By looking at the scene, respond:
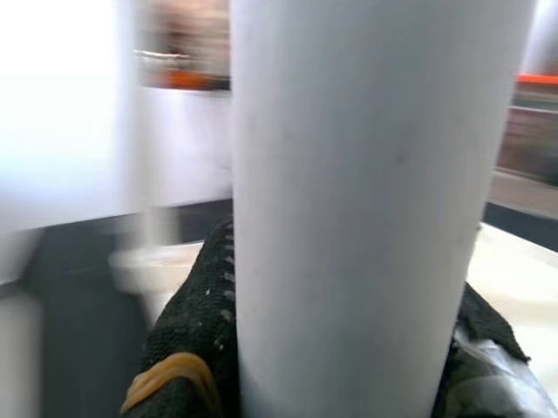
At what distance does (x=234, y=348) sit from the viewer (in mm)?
59

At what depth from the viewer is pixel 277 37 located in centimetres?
5.1

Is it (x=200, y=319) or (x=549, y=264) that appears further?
(x=549, y=264)

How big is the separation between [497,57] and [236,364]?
62 millimetres

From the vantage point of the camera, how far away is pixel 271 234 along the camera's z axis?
0.060 metres

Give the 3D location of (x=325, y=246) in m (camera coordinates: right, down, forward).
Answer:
(0.008, 0.007, 0.058)

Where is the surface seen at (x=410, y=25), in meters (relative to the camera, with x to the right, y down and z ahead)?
(0.017, -0.024, 0.046)

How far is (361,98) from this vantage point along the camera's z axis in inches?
1.96

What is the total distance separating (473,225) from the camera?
0.203 feet

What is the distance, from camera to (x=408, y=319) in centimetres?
6.2

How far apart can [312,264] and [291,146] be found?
2.0 cm

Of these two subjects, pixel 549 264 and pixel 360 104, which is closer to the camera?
pixel 360 104

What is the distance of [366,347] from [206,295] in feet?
0.094

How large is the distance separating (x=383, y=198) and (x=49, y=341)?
31.8 centimetres

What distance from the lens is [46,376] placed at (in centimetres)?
25.1

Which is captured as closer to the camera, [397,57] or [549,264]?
[397,57]

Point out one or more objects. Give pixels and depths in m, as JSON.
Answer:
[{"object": "leg", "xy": [375, 209], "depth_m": 0.055}]

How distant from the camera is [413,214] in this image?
0.056 metres
